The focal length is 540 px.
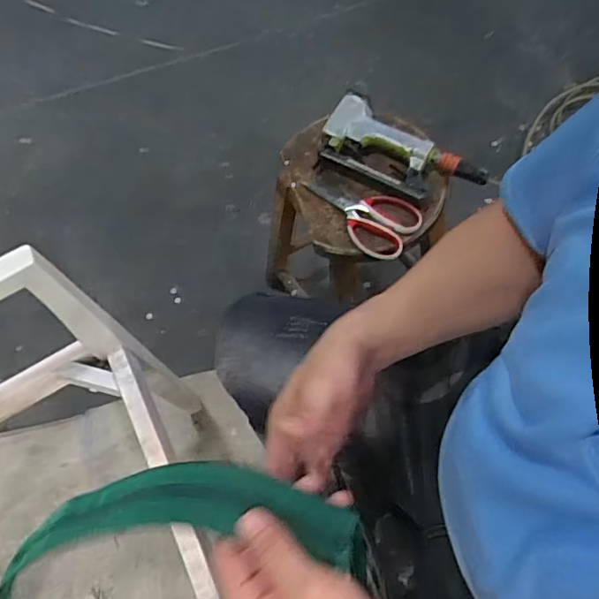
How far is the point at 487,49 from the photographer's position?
4.703 ft

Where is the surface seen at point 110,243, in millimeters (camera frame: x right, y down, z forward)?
(-427, -127, 1216)

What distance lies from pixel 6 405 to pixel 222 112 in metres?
1.044

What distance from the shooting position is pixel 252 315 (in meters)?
0.668

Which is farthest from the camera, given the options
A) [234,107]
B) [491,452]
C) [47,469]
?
[234,107]

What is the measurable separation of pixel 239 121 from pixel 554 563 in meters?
1.496

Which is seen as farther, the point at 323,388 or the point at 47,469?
the point at 47,469

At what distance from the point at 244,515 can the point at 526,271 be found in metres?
0.319

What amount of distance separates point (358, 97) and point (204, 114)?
740 millimetres

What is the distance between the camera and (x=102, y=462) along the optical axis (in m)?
1.117

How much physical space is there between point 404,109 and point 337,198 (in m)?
0.755

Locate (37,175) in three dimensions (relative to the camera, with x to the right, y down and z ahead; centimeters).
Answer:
(-73.2, -34.7, 149.8)

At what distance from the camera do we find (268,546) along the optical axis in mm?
335

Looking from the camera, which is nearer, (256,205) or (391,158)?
(391,158)

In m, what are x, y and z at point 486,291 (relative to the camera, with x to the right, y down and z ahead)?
(0.168, -0.007, 0.481)

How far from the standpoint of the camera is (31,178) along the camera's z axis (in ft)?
4.927

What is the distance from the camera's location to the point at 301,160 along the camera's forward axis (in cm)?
85.7

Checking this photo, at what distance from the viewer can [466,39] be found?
56.42 inches

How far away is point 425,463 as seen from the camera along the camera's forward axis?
55.3 centimetres

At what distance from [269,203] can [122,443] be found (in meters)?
0.638

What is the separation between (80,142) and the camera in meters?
1.458

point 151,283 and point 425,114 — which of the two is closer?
point 151,283

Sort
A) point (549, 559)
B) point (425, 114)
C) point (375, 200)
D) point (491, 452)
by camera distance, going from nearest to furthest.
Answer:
point (549, 559), point (491, 452), point (375, 200), point (425, 114)
